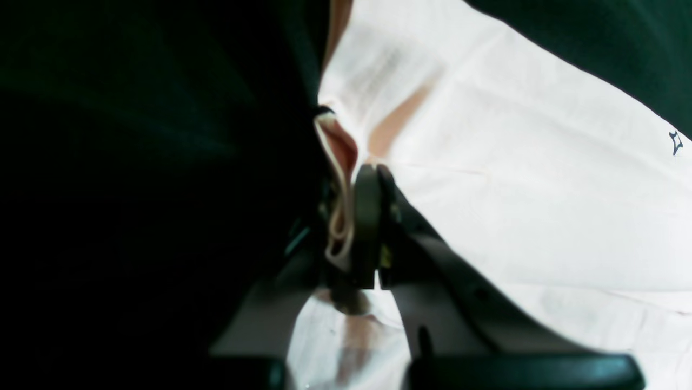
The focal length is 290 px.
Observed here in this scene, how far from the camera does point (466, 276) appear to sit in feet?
0.223

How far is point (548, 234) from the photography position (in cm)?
17.6

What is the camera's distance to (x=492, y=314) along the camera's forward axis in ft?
0.189

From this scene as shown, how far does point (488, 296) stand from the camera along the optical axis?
63 mm

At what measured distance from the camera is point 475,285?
0.215ft

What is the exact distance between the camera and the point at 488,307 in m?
0.060

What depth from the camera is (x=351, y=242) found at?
9.7 cm

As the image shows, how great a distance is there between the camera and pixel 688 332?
0.218m

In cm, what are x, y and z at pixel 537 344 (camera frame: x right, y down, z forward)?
(3.3, 2.6, 5.2)

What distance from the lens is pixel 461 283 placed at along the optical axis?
65mm
